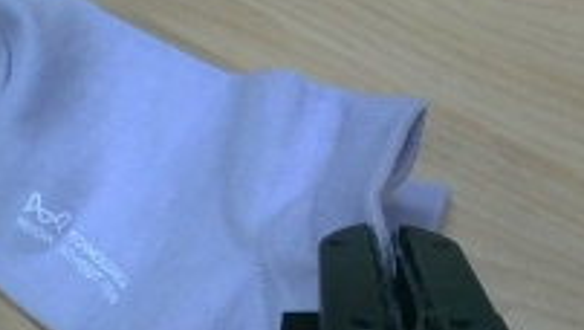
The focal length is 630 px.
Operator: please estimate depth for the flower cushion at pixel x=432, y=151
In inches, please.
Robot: I don't see the flower cushion anywhere in the frame.
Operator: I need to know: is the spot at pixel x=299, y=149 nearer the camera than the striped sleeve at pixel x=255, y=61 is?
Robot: I can't answer that: there isn't a striped sleeve in the photo.
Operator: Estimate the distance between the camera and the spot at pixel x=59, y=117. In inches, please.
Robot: 7.4 inches.
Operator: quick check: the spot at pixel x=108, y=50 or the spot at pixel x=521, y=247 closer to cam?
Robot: The spot at pixel x=521, y=247.
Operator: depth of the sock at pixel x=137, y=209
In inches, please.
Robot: 6.7 inches.
